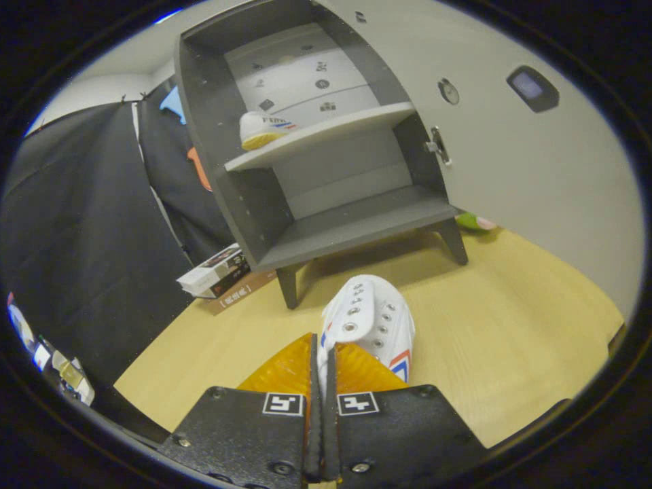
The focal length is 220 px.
What's the range from the camera to the cabinet near (312,164)? Looks like 20.9 inches.
whether pixel (227,310) is farther from the viewer than pixel (197,259) No
Say which is nearer to the lens: pixel (223,236) or pixel (351,263). pixel (351,263)
So how far away from us is pixel (454,204) in this picture? About 11.7 inches.
If you measured from the camera, would pixel (276,230) or pixel (180,272) be closer? Pixel (276,230).
